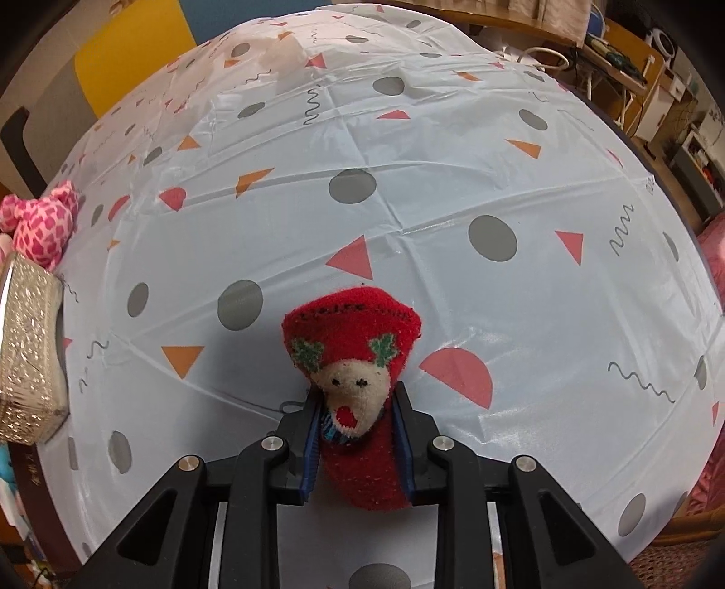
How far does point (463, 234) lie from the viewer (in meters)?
0.146

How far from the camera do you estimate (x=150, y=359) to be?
0.148 m

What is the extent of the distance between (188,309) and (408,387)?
14.0 centimetres

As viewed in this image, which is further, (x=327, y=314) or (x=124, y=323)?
(x=124, y=323)

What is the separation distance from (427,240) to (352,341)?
0.084m

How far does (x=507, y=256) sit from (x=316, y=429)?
0.133 m

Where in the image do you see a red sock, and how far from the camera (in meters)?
(358,363), 0.093 meters

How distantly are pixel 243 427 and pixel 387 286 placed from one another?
0.345 feet

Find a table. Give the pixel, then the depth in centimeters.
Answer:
[408, 190], 15.9 centimeters

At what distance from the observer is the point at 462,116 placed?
0.177m

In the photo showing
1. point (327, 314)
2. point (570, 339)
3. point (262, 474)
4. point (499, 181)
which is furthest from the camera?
point (499, 181)

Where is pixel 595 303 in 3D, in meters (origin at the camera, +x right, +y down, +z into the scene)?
(0.145, -0.008, 0.122)

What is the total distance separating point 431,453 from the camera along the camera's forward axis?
72 mm

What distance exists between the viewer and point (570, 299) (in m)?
0.126

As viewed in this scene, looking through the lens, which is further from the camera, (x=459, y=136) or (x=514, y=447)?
(x=459, y=136)

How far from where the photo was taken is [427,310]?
0.446 feet

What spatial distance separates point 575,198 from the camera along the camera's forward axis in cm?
14.6

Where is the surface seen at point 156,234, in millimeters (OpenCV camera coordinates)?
(-167, -69, 181)

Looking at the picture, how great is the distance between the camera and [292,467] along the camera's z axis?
0.228 ft
